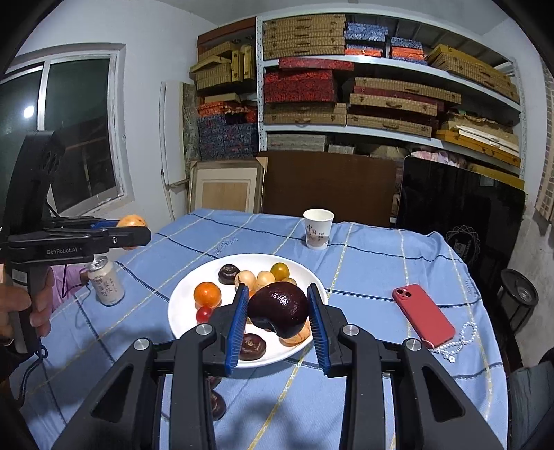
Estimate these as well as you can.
need distance the point at column 275, row 192 to the dark maroon chestnut near column 279, row 308
Roughly is fine.
Answer:
133 cm.
What's the camera's distance to the dark maroon chestnut near column 279, row 308? Roughly is fine.
Answer:
10 cm.
Okay, the point at column 178, row 124 versus the drink can near column 106, row 282: which one's closer to the camera?
Answer:
The drink can near column 106, row 282.
I'd like the distance from the camera to the point at column 145, row 126. Roughly is fine.
Answer:
112 cm.
What's the depth to the white plate near column 184, row 305? Roughly is fine.
Answer:
33 cm.
What's the 3D distance the red phone near column 423, row 317 to the white plate near column 184, row 305? Roughly is fine.
Answer:
42 cm.
Between the point at column 290, row 401 and the paper cup near column 318, row 228, which is nearer the lens?
Answer:
The point at column 290, row 401.
in the picture how much farther away the point at column 206, row 97 is than the point at column 413, row 218
Roughly is fine.
Answer:
35 cm.
